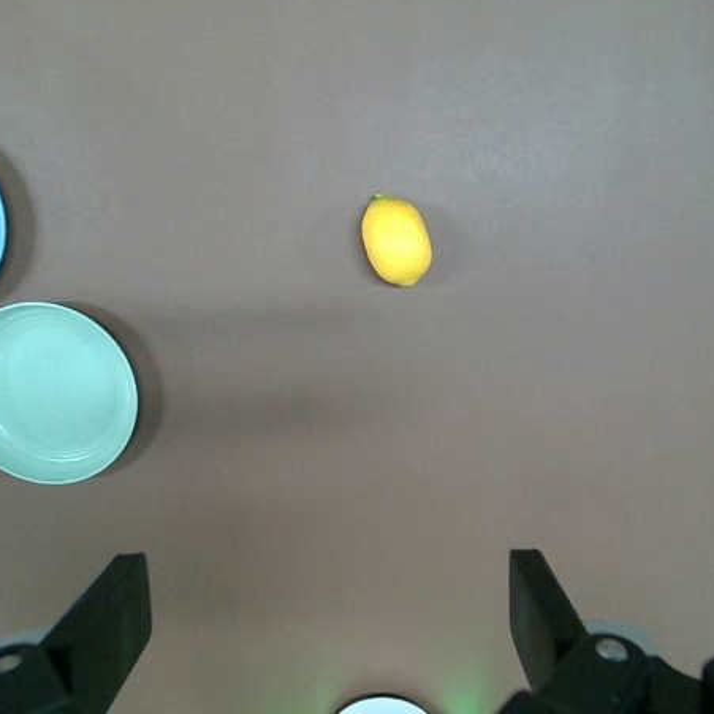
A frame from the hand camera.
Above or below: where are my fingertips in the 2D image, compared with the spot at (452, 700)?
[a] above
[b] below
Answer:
[a] above
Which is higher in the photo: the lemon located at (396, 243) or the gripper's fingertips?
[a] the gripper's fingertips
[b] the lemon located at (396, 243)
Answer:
[b] the lemon located at (396, 243)
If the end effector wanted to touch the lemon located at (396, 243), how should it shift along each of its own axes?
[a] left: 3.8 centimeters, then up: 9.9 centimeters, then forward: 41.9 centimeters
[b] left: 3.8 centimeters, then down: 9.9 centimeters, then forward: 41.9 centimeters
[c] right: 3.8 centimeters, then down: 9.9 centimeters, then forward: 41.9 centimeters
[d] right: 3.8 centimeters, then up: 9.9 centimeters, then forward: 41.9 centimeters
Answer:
[d] right: 3.8 centimeters, then up: 9.9 centimeters, then forward: 41.9 centimeters
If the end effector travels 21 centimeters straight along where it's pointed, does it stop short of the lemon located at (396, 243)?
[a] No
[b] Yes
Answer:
[b] Yes
